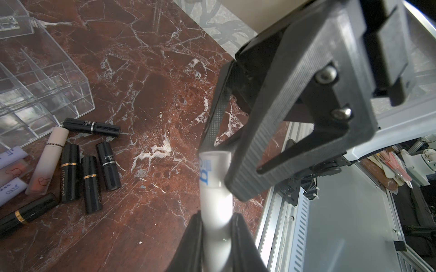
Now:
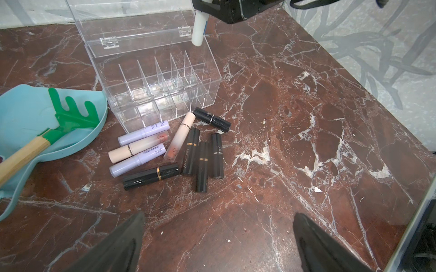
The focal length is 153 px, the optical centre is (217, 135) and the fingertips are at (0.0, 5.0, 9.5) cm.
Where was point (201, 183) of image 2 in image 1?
[93, 203]
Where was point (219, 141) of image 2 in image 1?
[108, 150]
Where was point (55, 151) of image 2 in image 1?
out of view
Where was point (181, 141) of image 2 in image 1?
[52, 166]
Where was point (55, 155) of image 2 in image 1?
out of view
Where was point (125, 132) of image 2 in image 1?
out of view
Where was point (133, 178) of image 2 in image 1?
out of view
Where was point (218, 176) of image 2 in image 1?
[113, 186]
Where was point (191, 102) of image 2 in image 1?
[55, 114]
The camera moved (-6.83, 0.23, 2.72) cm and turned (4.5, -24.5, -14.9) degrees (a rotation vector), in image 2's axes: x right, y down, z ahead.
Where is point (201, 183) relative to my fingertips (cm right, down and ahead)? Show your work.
Match in image 1: (93, 203)
Lens distortion: small
Corrected for the turn = (93, 203) rotated by (-4.5, 24.5, 14.9) degrees = (164, 181)
Shift in x = 164 - 201 = -37 px
Pixels from centre = 164 - 217 = -53 px
Depth = (focal length * move right - pixels from centre * move ahead) / shift = (153 * (-6.83) - (-53) * 2.72) / (-37) = (-1044.99 - (-144.16)) / (-37) = -900.83 / (-37) = 24.3 cm
Right of the camera ≈ -2.4 cm
Down from the camera ≈ 7.2 cm
Offset = (right, down, depth) - fingertips = (-2.4, 7.2, 24.3) - (0.0, 5.0, 9.5) = (-2.4, 2.2, 14.8) cm
If I closed now, would that point be between the fingertips? no
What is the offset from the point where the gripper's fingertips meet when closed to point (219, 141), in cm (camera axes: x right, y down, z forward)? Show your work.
Match in image 1: (108, 150)
Lens distortion: small
Corrected for the turn = (108, 150) rotated by (-4.5, 24.5, 14.9) degrees = (185, 142)
Shift in x = 185 - 219 = -34 px
Pixels from centre = 185 - 217 = -32 px
Depth = (focal length * move right - pixels from centre * move ahead) / shift = (153 * (-6.83) - (-32) * 2.72) / (-34) = (-1044.99 - (-87.04)) / (-34) = -957.95 / (-34) = 28.2 cm
Right of the camera = (x - centre x) * depth / focal length = (219 - 217) * 28.2 / 153 = 0.4 cm
Down from the camera = (y - centre y) * depth / focal length = (141 - 135) * 28.2 / 153 = 1.1 cm
Offset = (right, down, depth) - fingertips = (0.4, 1.1, 28.2) - (0.0, 5.0, 9.5) = (0.4, -3.9, 18.7) cm
If I closed now, would that point be between the fingertips? no
